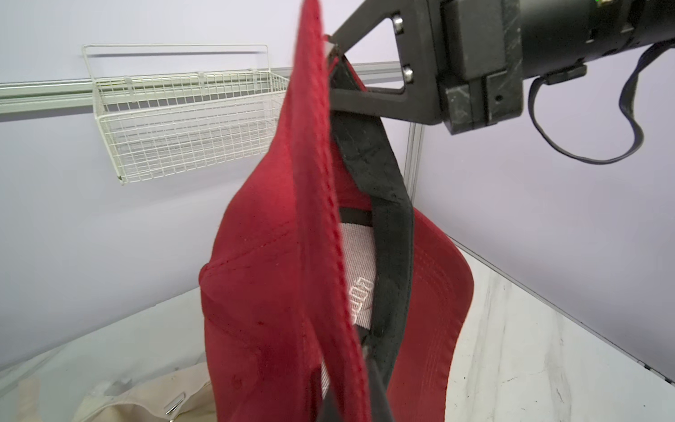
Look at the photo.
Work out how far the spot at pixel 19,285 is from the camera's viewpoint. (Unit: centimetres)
52.9 centimetres
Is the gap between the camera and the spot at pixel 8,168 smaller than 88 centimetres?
Yes
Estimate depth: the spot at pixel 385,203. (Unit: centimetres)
17.4 centimetres
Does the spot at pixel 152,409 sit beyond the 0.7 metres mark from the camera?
No
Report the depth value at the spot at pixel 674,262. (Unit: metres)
0.497 metres
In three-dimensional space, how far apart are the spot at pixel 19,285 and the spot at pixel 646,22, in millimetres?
787 millimetres
